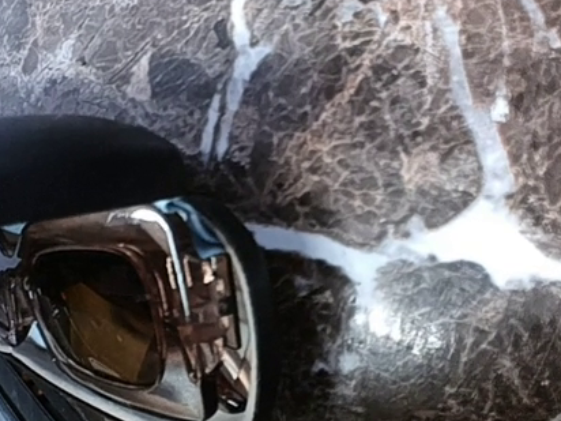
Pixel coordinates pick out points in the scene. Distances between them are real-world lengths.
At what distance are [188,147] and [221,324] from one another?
52 millimetres

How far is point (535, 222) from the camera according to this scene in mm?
72

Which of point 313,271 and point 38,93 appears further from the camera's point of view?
point 38,93

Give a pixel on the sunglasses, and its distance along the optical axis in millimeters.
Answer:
(101,316), 101 millimeters

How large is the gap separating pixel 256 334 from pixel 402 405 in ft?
0.108

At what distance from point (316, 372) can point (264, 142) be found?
5.2 cm

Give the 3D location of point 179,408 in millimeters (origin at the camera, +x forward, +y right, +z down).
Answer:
(94, -22, 43)

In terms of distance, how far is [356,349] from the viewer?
9.1cm

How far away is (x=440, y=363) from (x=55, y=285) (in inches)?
3.62

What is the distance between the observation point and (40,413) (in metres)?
0.179

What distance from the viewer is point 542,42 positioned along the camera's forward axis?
0.070 m

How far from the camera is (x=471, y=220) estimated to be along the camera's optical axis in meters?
0.078

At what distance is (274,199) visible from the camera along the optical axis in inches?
4.05

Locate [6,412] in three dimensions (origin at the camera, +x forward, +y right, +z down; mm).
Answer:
(206, -148, 108)

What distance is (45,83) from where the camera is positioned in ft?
0.545

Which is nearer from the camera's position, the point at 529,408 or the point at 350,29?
the point at 529,408

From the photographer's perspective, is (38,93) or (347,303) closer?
(347,303)

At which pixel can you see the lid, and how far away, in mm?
(6, 173), 61 mm

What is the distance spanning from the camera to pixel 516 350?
73mm
